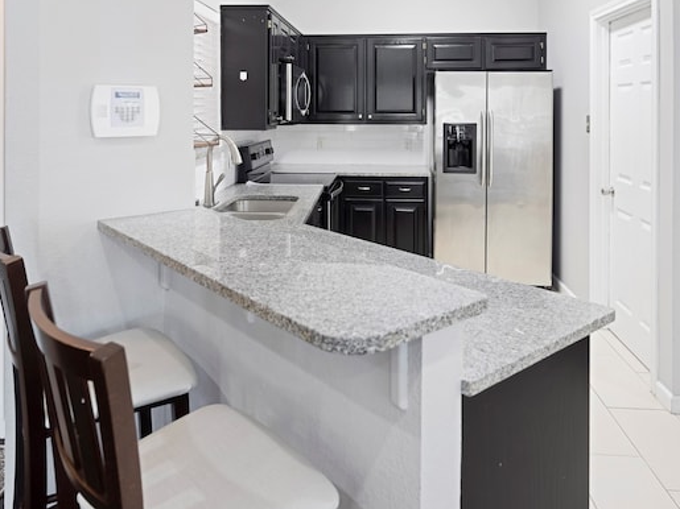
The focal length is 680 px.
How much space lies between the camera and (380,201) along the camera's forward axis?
5675 mm

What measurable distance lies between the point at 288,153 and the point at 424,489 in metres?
5.39

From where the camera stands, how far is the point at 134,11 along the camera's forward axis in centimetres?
194

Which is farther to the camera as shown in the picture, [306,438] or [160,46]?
[160,46]

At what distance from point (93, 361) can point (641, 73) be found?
379cm

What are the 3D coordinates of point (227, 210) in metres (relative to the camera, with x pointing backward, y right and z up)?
(-3.68, -0.61, 0.24)

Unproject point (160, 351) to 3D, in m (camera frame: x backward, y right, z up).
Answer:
(-1.73, -0.45, -0.25)

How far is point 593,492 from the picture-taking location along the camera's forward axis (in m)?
2.46

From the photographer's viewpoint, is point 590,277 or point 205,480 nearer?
point 205,480

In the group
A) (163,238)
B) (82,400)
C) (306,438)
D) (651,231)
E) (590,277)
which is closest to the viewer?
(82,400)

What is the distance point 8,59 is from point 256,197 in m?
2.28

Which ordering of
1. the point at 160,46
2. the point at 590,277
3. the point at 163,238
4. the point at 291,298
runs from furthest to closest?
1. the point at 590,277
2. the point at 160,46
3. the point at 163,238
4. the point at 291,298

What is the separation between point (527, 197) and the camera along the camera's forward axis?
5438 millimetres

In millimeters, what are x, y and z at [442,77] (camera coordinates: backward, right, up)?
(-5363, 805, 1390)

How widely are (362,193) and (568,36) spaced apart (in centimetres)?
196

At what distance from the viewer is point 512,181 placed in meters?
5.43

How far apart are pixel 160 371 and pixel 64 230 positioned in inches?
20.5

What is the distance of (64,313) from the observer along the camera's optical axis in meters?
1.87

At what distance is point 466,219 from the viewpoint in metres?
5.53

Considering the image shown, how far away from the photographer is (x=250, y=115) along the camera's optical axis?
13.4 feet

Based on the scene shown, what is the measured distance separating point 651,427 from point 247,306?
2.53 metres

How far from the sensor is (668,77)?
10.2ft

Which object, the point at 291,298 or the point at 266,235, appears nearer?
the point at 291,298
